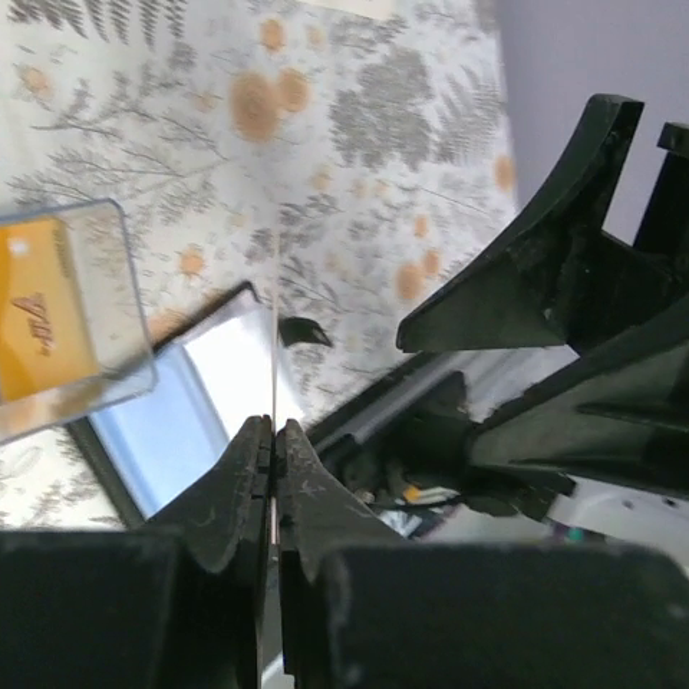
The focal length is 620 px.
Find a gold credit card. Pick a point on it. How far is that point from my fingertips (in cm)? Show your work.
Where the fingertips would meet: pixel (271, 429), depth: about 14.9 cm
Gold credit card: pixel (12, 257), depth: about 31.0 cm
Forward = object depth - fingertip depth = 31.0 - 14.9 = 16.1 cm
Right of the fingertips: about -13.3 cm
Down from the fingertips: about -6.6 cm
Total distance = sqrt(forward^2 + right^2 + down^2) = sqrt(16.1^2 + (-13.3)^2 + (-6.6)^2) = 21.9 cm
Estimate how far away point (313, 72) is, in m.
0.459
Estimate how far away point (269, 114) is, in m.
0.429
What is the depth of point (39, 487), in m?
0.332
